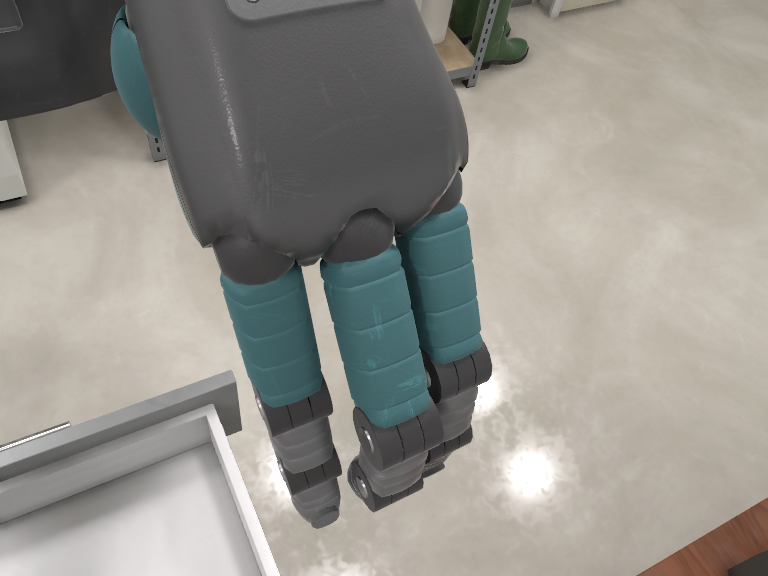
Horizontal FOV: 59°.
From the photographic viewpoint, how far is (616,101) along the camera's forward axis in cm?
258.4

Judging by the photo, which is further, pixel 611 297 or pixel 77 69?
pixel 611 297

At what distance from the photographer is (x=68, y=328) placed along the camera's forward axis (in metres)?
1.749

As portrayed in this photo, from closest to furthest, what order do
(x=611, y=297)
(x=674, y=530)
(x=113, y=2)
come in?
(x=113, y=2) → (x=674, y=530) → (x=611, y=297)

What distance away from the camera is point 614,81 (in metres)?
2.657

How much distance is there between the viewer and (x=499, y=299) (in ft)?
6.470

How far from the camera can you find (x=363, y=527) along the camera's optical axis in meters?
1.549

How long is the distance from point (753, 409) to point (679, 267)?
0.491 m

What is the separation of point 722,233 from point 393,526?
149.2 centimetres

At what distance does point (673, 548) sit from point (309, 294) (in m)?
1.124

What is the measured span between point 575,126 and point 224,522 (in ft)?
6.856

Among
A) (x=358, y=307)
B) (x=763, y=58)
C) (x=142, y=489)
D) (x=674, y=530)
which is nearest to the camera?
(x=358, y=307)

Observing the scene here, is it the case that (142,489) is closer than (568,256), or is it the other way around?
(142,489)

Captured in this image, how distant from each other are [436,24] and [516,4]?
63.9 cm

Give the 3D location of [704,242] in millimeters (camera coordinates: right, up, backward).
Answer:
(1051, 149, -2207)

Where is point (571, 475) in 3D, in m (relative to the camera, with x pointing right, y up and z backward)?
(0.469, -0.469, -1.684)

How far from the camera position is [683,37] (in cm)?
290.0

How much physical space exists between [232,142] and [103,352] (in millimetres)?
1750

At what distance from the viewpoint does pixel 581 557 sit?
5.151 ft

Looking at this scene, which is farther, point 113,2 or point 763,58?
point 763,58

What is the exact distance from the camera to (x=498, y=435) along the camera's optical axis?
1.723 metres

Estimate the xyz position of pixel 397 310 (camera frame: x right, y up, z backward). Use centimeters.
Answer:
(0.3, -0.5, -14.3)

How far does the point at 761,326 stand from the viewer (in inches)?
80.04
